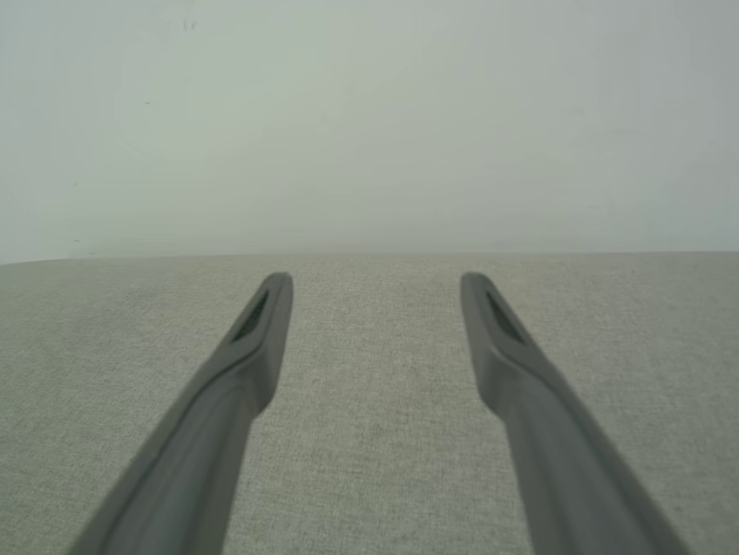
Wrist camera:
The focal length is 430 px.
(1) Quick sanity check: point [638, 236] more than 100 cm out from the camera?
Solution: no
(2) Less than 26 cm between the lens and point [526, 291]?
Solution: no
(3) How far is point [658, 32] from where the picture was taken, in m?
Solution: about 0.456 m
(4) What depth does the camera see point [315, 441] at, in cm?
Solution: about 25.5 cm
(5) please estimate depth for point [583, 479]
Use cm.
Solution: about 6.5 cm
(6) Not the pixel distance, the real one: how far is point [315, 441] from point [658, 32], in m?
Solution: about 0.550 m
